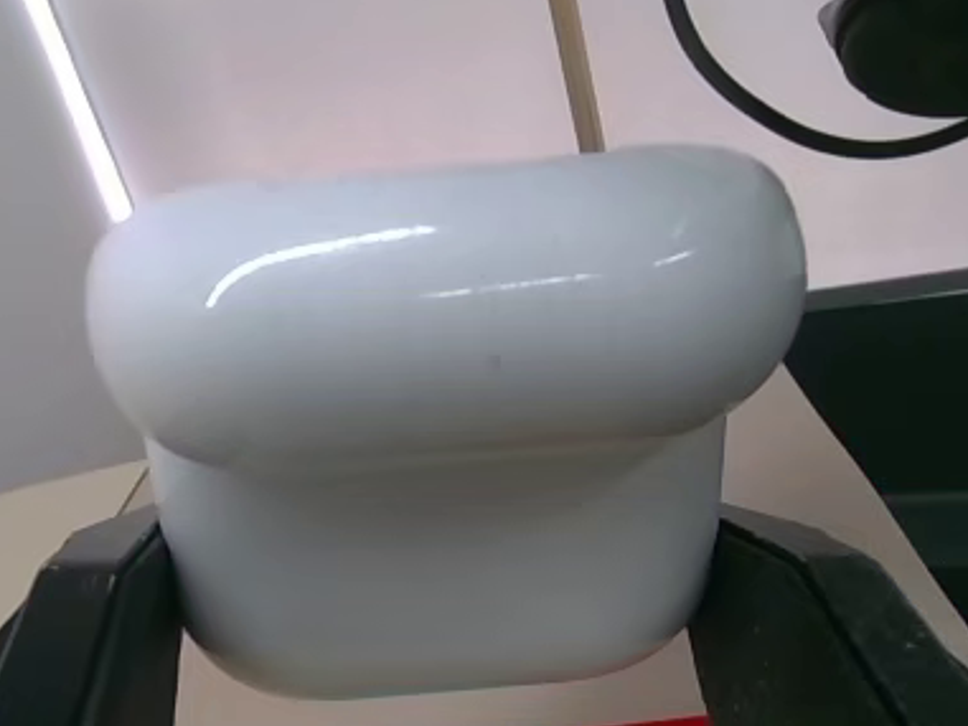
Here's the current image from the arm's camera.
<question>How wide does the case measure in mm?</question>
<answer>48</answer>
